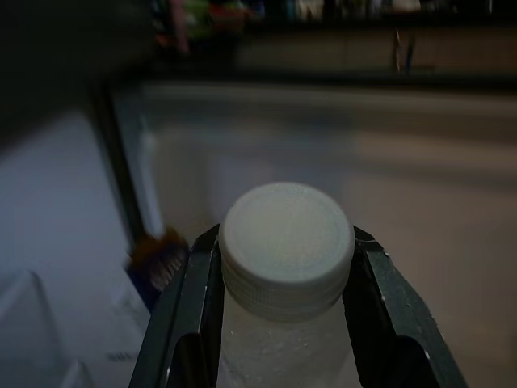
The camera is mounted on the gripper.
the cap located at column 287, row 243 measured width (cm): 3.2
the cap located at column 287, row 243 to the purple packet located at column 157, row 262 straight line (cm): 14.1
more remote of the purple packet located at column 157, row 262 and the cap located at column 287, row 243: purple packet
